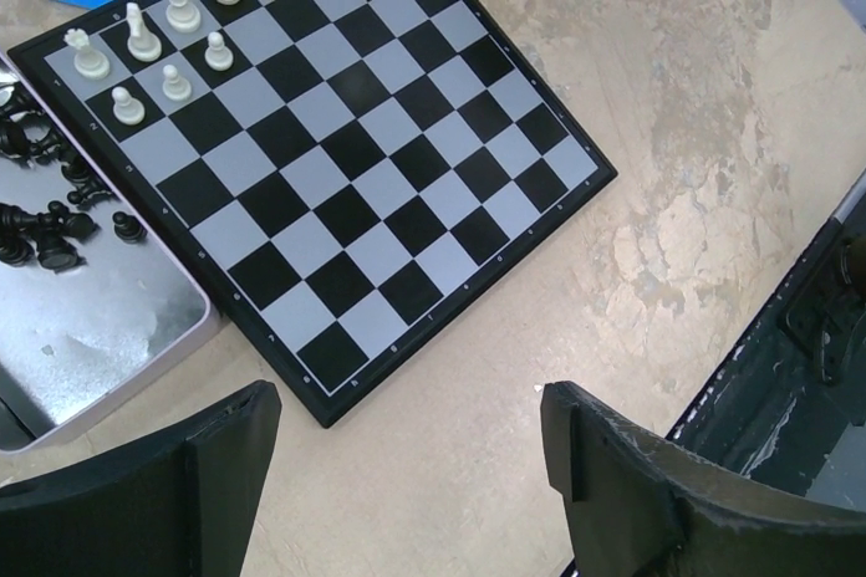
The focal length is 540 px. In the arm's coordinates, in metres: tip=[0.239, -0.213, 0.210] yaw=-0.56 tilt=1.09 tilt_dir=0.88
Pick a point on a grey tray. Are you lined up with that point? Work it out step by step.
Grey tray: at (39, 345)
Where the gripper would land if lowered vertically: (350, 416)
Offset right in the picture ≈ -0.173 m
Offset up in the picture ≈ 0.035 m
Picture right, in the arm's axes = (cos(yaw), sin(yaw)) = (cos(-0.56), sin(-0.56)) = (0.847, -0.531)
Picture up, in the arm's axes = (-sin(yaw), cos(yaw)) = (0.531, 0.847)
Move = offset right · picture right + offset up · picture up = -0.173 · (0.847, -0.531) + 0.035 · (0.531, 0.847) = (-0.128, 0.122) m
Goal = tip + move = (0.239, -0.213) + (-0.128, 0.122) = (0.111, -0.091) m
Distance to move = √((-0.128)² + 0.122²) = 0.177 m
Lined up (within 0.02 m)? 0.177 ≥ 0.02, so no
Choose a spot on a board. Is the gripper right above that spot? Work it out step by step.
Board: at (368, 164)
Where the gripper would land if lowered vertically: (350, 416)
Offset right in the picture ≈ 0.003 m
Offset up in the picture ≈ 0.160 m
Picture right, in the arm's axes = (cos(yaw), sin(yaw)) = (cos(-0.56), sin(-0.56)) = (0.847, -0.531)
Picture up, in the arm's axes = (-sin(yaw), cos(yaw)) = (0.531, 0.847)
Move = offset right · picture right + offset up · picture up = 0.003 · (0.847, -0.531) + 0.160 · (0.531, 0.847) = (0.088, 0.134) m
Goal = tip + move = (0.239, -0.213) + (0.088, 0.134) = (0.327, -0.079) m
Distance to move = √(0.088² + 0.134²) = 0.160 m
Lined up (within 0.02 m)? 0.160 ≥ 0.02, so no
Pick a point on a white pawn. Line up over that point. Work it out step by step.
White pawn: at (127, 105)
Where the gripper would land if lowered vertically: (350, 416)
Offset right in the picture ≈ -0.140 m
Offset up in the picture ≈ 0.172 m
Picture right, in the arm's axes = (cos(yaw), sin(yaw)) = (cos(-0.56), sin(-0.56)) = (0.847, -0.531)
Picture up, in the arm's axes = (-sin(yaw), cos(yaw)) = (0.531, 0.847)
Move = offset right · picture right + offset up · picture up = -0.140 · (0.847, -0.531) + 0.172 · (0.531, 0.847) = (-0.027, 0.220) m
Goal = tip + move = (0.239, -0.213) + (-0.027, 0.220) = (0.212, 0.007) m
Distance to move = √((-0.027)² + 0.220²) = 0.222 m
Lined up to begin with (within 0.02 m)? 0.222 ≥ 0.02, so no
